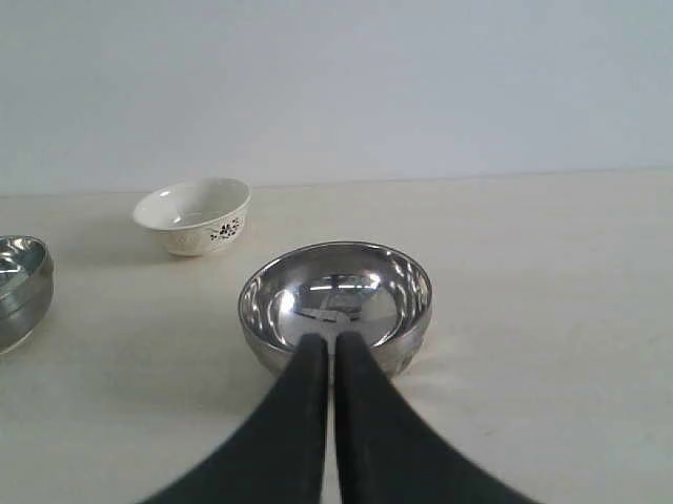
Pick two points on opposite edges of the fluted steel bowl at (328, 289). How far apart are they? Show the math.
Actual size ≈ 13.1 cm
Opposite edges: (239, 305), (430, 310)
Size in pixels = √((430 - 239)² + (310 - 305)²) = 191 px
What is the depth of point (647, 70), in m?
0.606
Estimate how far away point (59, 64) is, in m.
0.659
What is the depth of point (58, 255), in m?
0.600
